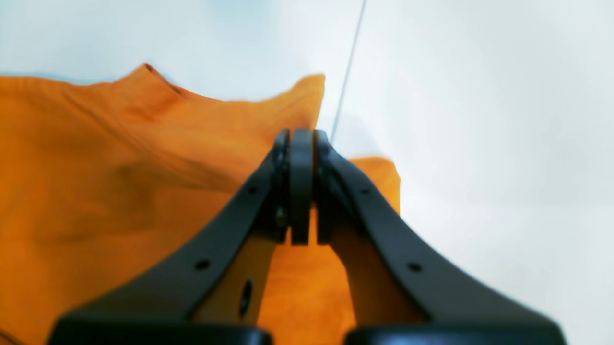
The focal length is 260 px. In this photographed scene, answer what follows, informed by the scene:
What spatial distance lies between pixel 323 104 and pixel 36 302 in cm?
22.4

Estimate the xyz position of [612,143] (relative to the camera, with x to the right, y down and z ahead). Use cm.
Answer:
(20.6, -2.0, 17.4)

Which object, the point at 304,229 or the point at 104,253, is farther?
the point at 104,253

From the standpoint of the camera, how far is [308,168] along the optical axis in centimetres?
8.8

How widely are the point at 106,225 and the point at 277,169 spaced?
0.449 ft

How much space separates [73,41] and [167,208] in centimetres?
12.3

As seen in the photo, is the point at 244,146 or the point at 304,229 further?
the point at 244,146

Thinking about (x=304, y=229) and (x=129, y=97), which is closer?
(x=304, y=229)

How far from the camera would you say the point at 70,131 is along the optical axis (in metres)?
0.156

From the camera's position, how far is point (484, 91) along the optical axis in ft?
0.559

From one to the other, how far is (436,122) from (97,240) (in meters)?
0.228

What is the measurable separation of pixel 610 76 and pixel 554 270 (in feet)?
0.448

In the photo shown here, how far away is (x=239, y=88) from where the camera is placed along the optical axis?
16.7 centimetres

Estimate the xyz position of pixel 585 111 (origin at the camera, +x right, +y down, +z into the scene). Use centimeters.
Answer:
(18.6, -4.1, 17.2)

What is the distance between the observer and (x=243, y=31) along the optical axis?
16.5cm

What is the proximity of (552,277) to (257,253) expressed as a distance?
215mm

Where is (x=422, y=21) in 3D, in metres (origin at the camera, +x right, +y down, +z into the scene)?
(0.073, -0.097, 0.166)

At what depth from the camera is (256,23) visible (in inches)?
6.48

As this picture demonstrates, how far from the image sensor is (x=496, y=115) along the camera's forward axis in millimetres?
172

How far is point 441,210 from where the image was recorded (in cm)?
17.5

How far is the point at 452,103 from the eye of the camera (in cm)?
17.1
